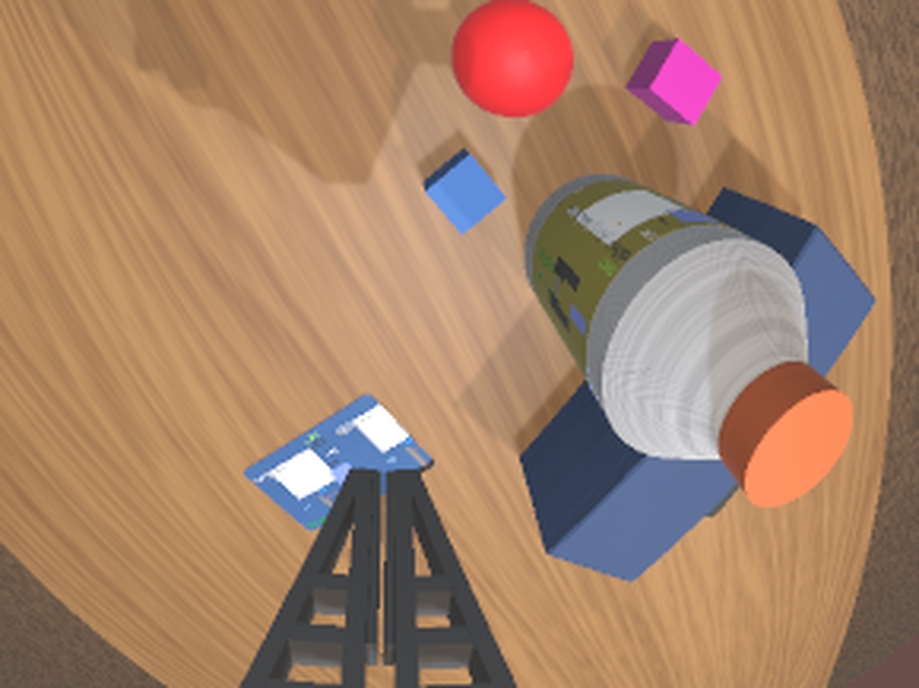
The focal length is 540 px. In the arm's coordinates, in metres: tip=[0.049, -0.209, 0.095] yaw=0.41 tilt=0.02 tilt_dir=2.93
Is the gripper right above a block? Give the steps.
Block: pixel (660, 499)
Where the gripper would land: (393, 273)
Error right in the image ~ 0.108 m
Error up in the image ~ -0.068 m
Image right, in the arm's axes = (cos(yaw), sin(yaw)) = (cos(0.41), sin(0.41)) = (0.917, 0.399)
Image up, in the arm's axes = (-sin(yaw), cos(yaw)) = (-0.399, 0.917)
Move = error right * image right + error up * image up = 0.108 * (0.917, 0.399) + (-0.068) * (-0.399, 0.917) = (0.126, -0.019) m
New position = tip + move = (0.049, -0.209) + (0.126, -0.019) = (0.175, -0.228) m
Length of the move = sqrt(0.126**2 + (-0.019)**2) = 0.127 m
Lined up (within 0.02 m)? 0.127 >= 0.02, so no
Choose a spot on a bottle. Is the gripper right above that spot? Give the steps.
Bottle: pixel (686, 334)
Where the gripper would land: (393, 273)
Error right in the image ~ 0.067 m
Error up in the image ~ 0.026 m (measured parallel to the ground, though from here the point appears below the landing spot)
Image right, in the arm's axes = (cos(yaw), sin(yaw)) = (cos(0.41), sin(0.41)) = (0.917, 0.399)
Image up, in the arm's axes = (-sin(yaw), cos(yaw)) = (-0.399, 0.917)
Move = error right * image right + error up * image up = 0.067 * (0.917, 0.399) + 0.026 * (-0.399, 0.917) = (0.051, 0.051) m
New position = tip + move = (0.049, -0.209) + (0.051, 0.051) = (0.100, -0.158) m
Length of the move = sqrt(0.051**2 + 0.051**2) = 0.072 m
Lined up (within 0.02 m)? 0.072 >= 0.02, so no
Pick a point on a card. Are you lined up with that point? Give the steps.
Card: pixel (327, 454)
Where the gripper would land: (393, 273)
Error right in the image ~ -0.030 m
Error up in the image ~ -0.096 m
Image right, in the arm's axes = (cos(yaw), sin(yaw)) = (cos(0.41), sin(0.41)) = (0.917, 0.399)
Image up, in the arm's axes = (-sin(yaw), cos(yaw)) = (-0.399, 0.917)
Move = error right * image right + error up * image up = -0.030 * (0.917, 0.399) + (-0.096) * (-0.399, 0.917) = (0.011, -0.100) m
New position = tip + move = (0.049, -0.209) + (0.011, -0.100) = (0.060, -0.309) m
Length of the move = sqrt(0.011**2 + (-0.100)**2) = 0.101 m
Lined up (within 0.02 m)? 0.101 >= 0.02, so no
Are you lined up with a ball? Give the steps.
Ball: pixel (511, 58)
Where the gripper would land: (393, 273)
Error right in the image ~ 0.035 m
Error up in the image ~ 0.086 m
Image right, in the arm's axes = (cos(yaw), sin(yaw)) = (cos(0.41), sin(0.41)) = (0.917, 0.399)
Image up, in the arm's axes = (-sin(yaw), cos(yaw)) = (-0.399, 0.917)
Move = error right * image right + error up * image up = 0.035 * (0.917, 0.399) + 0.086 * (-0.399, 0.917) = (-0.002, 0.093) m
New position = tip + move = (0.049, -0.209) + (-0.002, 0.093) = (0.047, -0.116) m
Length of the move = sqrt((-0.002)**2 + 0.093**2) = 0.093 m
Lined up (within 0.02 m)? 0.093 >= 0.02, so no
